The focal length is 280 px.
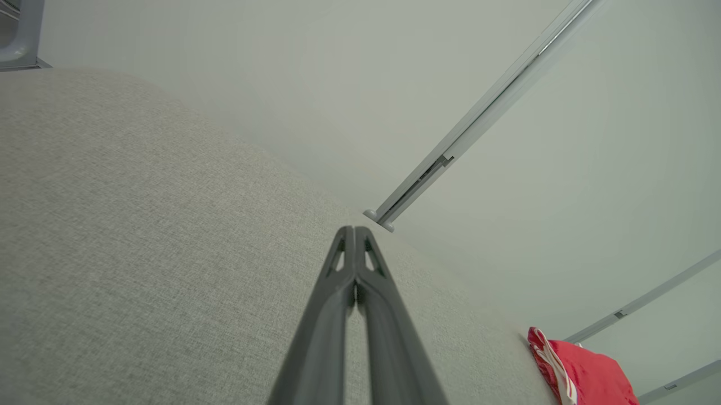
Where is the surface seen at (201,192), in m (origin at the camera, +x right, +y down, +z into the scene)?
(-0.147, -0.004, 0.256)

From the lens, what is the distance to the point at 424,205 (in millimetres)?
827

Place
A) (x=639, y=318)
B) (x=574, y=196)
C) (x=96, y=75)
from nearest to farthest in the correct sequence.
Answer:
(x=96, y=75) < (x=574, y=196) < (x=639, y=318)

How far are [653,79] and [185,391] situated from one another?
0.968 m

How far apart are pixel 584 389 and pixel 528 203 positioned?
50.1 centimetres

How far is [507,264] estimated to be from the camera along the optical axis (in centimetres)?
90.6

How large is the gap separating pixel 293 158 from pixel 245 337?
24.01 inches

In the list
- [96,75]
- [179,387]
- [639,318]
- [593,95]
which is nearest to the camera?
[179,387]

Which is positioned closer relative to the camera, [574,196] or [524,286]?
[574,196]

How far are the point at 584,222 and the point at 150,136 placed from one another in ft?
3.390

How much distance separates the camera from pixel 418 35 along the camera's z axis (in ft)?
1.961

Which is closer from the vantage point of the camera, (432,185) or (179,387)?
(179,387)

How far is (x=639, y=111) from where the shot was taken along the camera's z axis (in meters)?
0.635

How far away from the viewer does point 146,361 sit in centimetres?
14.7

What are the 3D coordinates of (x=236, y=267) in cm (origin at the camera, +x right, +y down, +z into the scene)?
(-9.8, 5.6, 22.0)

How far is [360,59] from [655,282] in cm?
118.1

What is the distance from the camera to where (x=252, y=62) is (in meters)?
0.639

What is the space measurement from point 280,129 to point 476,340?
24.48 inches

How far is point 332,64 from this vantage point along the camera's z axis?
636mm

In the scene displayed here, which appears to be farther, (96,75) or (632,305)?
(632,305)

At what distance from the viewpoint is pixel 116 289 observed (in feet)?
0.526

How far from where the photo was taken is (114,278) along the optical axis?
0.539ft

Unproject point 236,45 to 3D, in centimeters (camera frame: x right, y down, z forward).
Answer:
(-28.0, -34.6, 62.2)
